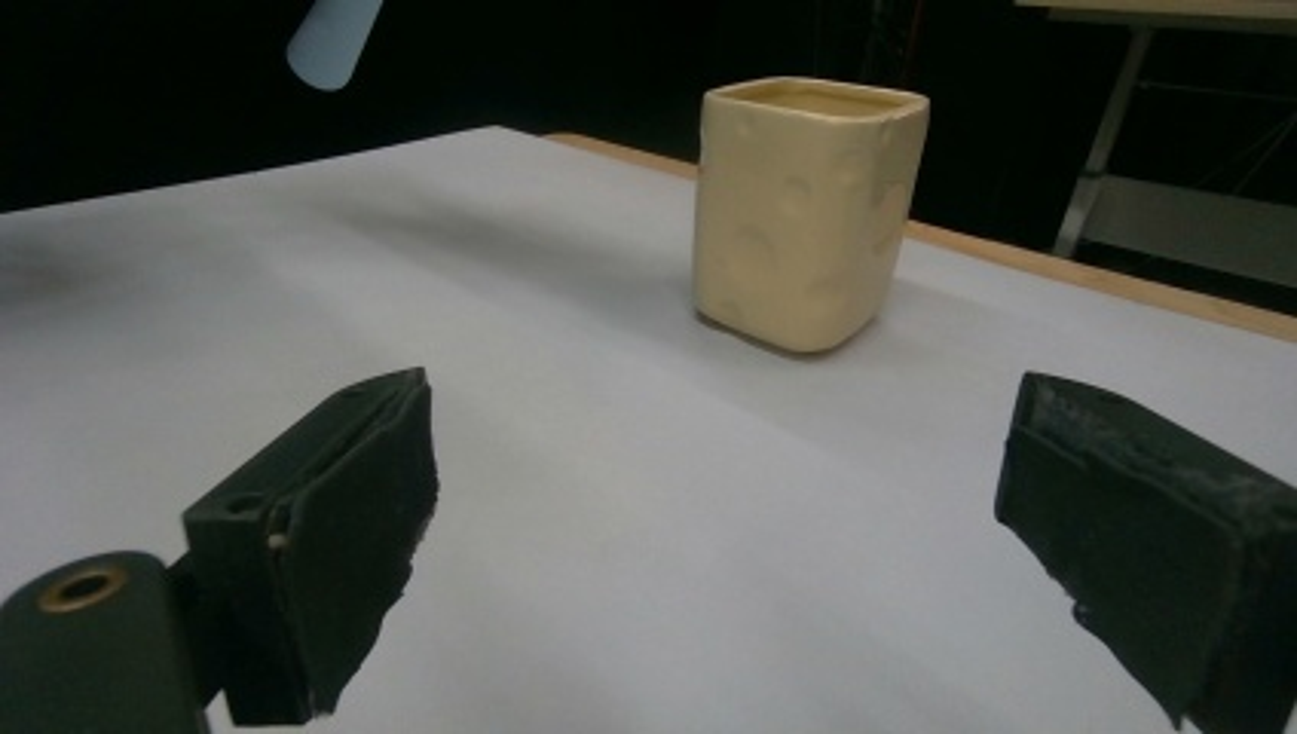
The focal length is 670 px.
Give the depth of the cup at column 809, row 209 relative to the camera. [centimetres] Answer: 27.6 centimetres
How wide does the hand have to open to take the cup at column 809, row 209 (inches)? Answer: 3.8 inches
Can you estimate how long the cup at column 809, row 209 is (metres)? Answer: 0.137 metres
